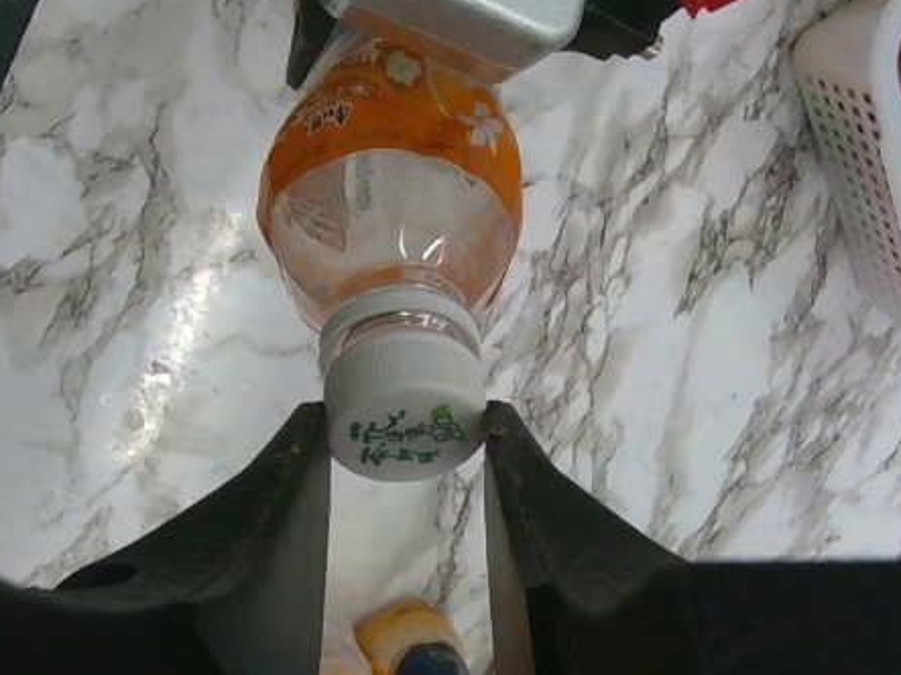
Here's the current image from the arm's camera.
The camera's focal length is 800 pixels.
How far must I push the gripper forward so the fingertips line up with the orange-labelled plastic bottle @ (391, 210), in cm? Format: JSON
Answer: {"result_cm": 3.7}
Depth to the white round plastic screw cap @ (403, 413), please. [cm] Format: JSON
Answer: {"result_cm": 13.8}
